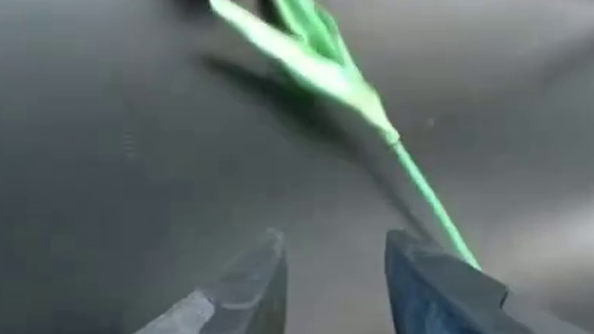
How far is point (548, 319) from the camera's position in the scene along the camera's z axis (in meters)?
0.07

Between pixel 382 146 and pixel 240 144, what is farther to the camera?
pixel 382 146

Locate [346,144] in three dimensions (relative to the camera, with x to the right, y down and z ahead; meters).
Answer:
(0.025, -0.011, 0.247)

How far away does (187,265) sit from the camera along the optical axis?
194 mm

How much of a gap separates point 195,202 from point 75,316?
0.06 metres

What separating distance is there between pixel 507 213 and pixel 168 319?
25.8 centimetres

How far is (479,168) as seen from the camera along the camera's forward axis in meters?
0.28

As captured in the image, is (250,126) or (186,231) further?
(250,126)

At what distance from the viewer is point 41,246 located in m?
0.17

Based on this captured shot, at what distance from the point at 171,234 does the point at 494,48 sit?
0.824ft

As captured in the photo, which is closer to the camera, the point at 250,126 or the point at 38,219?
the point at 38,219

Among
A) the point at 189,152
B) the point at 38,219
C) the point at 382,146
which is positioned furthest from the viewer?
the point at 382,146

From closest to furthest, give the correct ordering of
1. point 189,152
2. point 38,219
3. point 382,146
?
point 38,219 → point 189,152 → point 382,146

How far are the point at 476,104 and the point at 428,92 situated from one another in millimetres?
37

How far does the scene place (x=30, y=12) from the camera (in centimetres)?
20.0

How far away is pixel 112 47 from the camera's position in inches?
8.30

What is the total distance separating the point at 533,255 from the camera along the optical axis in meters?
0.28

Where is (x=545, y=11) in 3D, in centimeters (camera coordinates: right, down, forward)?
(19.1, -12.0, 37.2)

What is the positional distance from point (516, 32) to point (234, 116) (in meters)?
0.23

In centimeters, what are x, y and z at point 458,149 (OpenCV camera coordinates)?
(9.4, -1.0, 28.2)

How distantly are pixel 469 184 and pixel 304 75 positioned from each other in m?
0.12

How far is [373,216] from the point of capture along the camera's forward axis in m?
0.24

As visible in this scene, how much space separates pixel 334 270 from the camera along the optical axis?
0.727 ft
